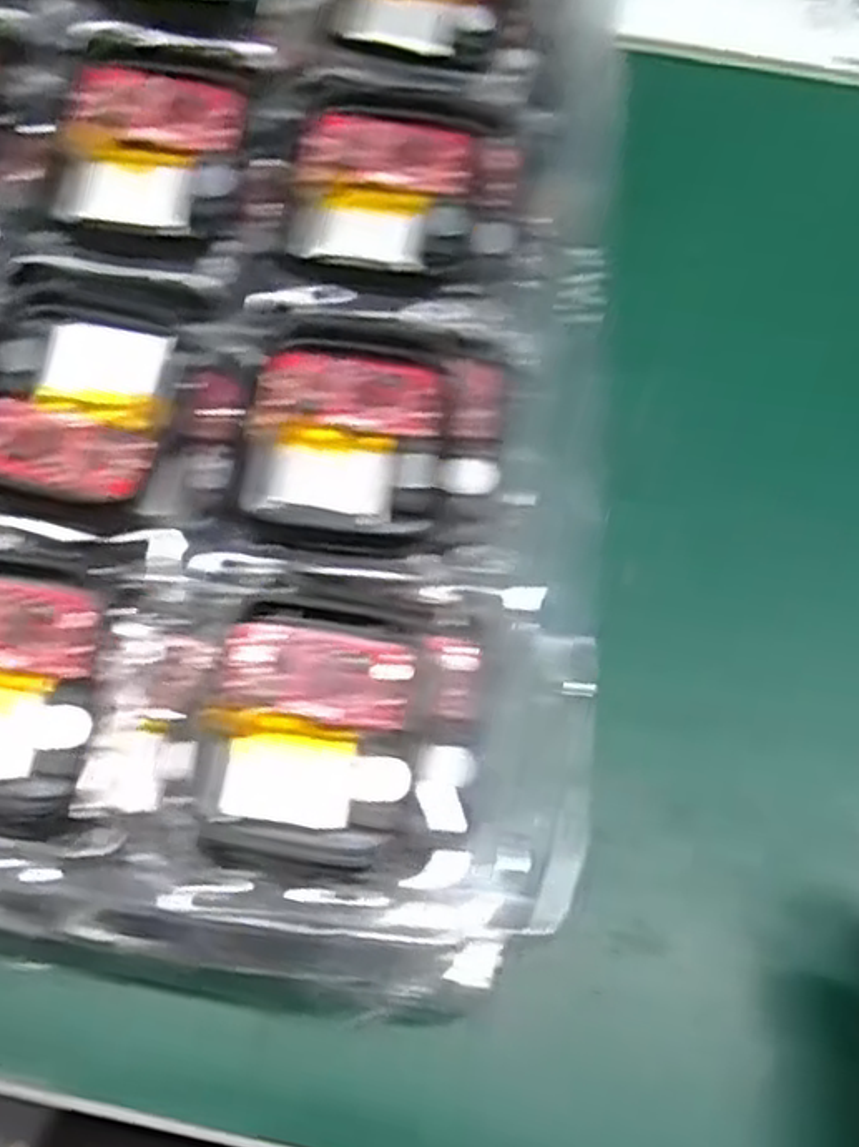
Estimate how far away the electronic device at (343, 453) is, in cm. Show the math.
Opposite edges: (243, 441), (445, 441)
Physical size: about 3.7 cm
Apparent size = 445 - 243 = 202 px
Focal length: about 1100 px
Distance = focal length * physical size / apparent size = 1100 * 3.7 / 202 = 20.1 cm
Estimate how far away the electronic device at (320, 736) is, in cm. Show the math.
Opposite edges: (305, 606), (305, 868)
Physical size: about 4.4 cm
Apparent size = 868 - 606 = 262 px
Distance = focal length * physical size / apparent size = 1100 * 4.4 / 262 = 18.5 cm
